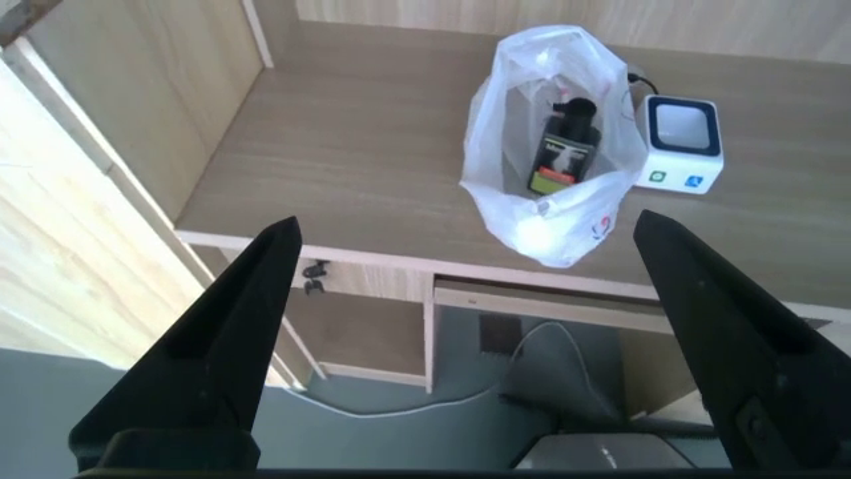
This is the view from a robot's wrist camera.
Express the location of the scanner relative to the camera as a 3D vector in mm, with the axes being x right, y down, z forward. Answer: [316, -136, 551]
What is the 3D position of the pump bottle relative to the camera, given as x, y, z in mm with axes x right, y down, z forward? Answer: [153, -120, 488]
